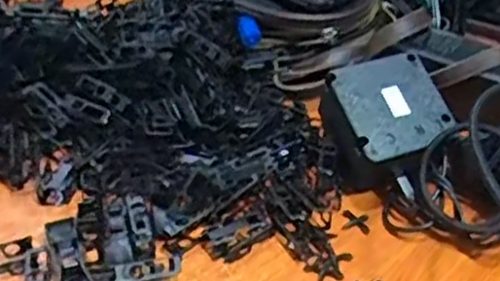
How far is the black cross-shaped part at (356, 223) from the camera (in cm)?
45.7
